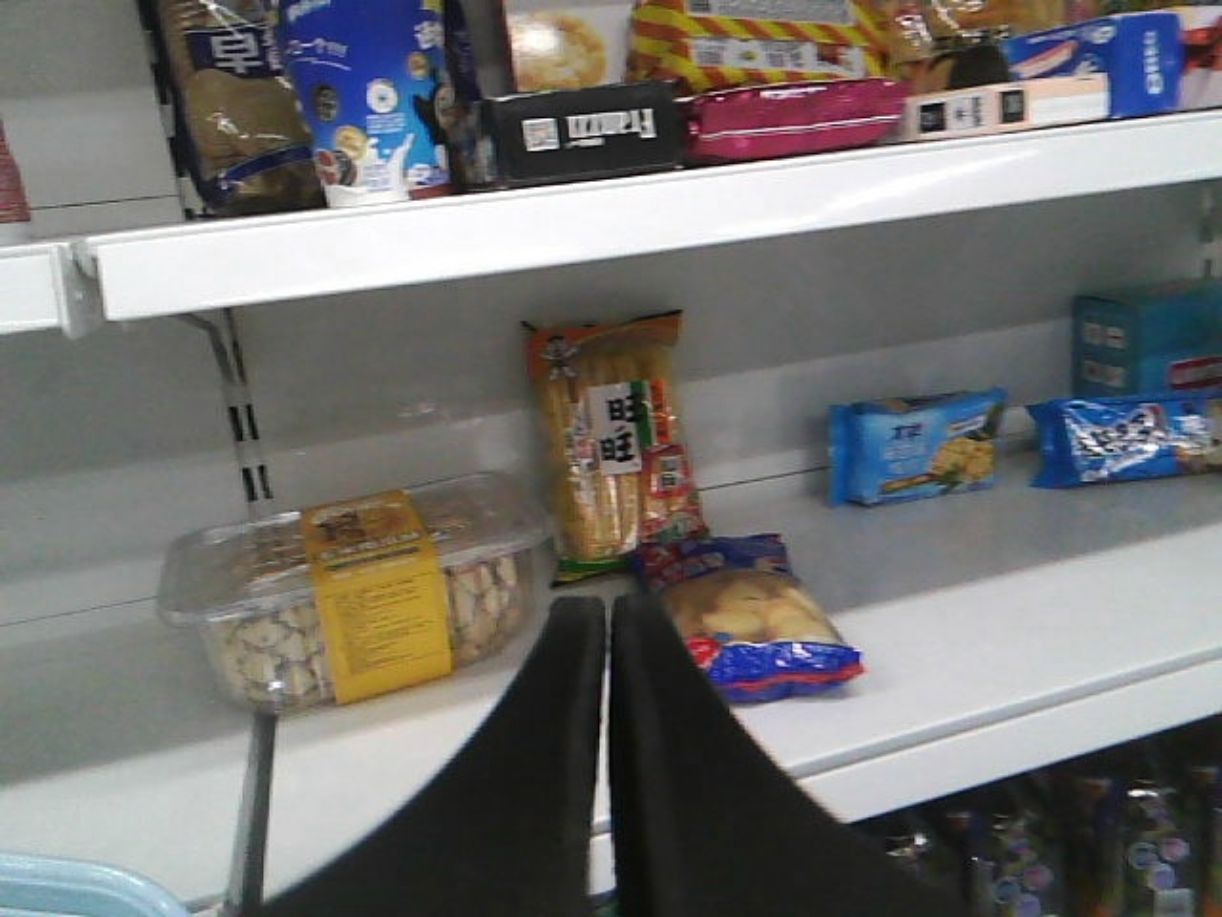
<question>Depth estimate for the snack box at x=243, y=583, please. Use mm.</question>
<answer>577 mm.</answer>
